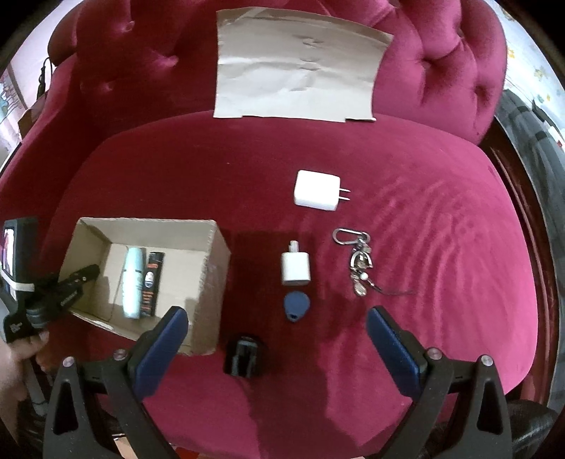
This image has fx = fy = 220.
* **d(the large white charger at [317, 191], the blue tag at [296, 305]):** 13cm
* **sensor-to-spot at pixel [276, 325] distance:** 22cm
* **camera depth of the keychain at [358, 261]:** 24cm
* **the black clip at [244, 357] z-depth:** 18cm
* **camera-to-spot at pixel [411, 316] distance:** 21cm
* **depth at the large white charger at [317, 191]:** 25cm
